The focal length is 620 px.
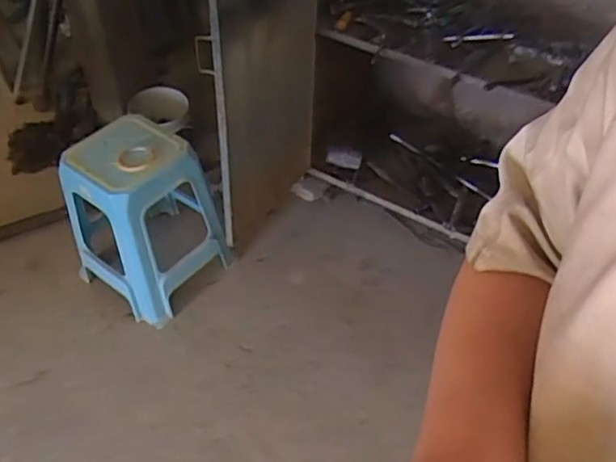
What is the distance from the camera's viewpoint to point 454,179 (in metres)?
2.11

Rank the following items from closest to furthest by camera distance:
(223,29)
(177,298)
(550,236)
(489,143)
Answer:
(550,236), (223,29), (177,298), (489,143)

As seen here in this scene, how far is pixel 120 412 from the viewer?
168.8 centimetres

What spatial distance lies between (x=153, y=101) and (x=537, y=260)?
2036 mm

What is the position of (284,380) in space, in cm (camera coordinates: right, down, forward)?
(-6.7, 42.1, 175.8)

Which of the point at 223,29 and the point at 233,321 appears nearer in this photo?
the point at 223,29

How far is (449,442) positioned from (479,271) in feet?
0.44

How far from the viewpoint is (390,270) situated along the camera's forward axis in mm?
2024

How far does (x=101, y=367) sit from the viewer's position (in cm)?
178.1

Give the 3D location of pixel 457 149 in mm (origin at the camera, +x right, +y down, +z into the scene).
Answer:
(526, -289, 2197)

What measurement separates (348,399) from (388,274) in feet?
1.53

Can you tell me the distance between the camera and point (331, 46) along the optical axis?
70.81 inches

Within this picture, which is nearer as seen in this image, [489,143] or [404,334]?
[404,334]

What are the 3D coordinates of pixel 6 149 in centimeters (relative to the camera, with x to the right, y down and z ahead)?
(-120.8, -32.8, 249.3)

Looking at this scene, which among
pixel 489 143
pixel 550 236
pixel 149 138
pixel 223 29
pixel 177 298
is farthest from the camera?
pixel 489 143

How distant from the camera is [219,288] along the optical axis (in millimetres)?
1946

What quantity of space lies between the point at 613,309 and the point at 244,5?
1.35 metres

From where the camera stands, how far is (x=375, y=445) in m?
1.62

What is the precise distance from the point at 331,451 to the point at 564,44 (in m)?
1.25

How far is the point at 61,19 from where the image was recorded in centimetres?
263.5

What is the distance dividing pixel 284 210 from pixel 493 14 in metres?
0.91

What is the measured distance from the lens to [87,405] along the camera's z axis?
1691mm

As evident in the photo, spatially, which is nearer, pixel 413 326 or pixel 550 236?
pixel 550 236
